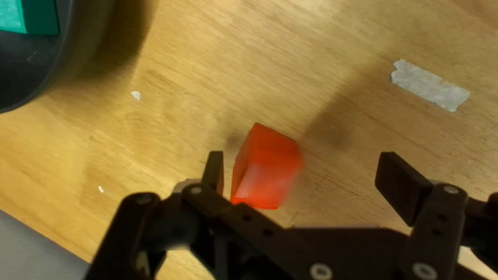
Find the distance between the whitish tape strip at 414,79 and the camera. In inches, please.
Roughly 6.0 in.
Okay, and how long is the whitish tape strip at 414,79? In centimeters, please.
Best guess, 3.8 cm.
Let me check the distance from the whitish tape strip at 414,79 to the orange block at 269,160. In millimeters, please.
Looks like 89 mm.
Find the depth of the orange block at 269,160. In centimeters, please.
About 15.6 cm from the camera.
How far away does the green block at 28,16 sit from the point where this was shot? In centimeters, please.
Depth: 17.2 cm.
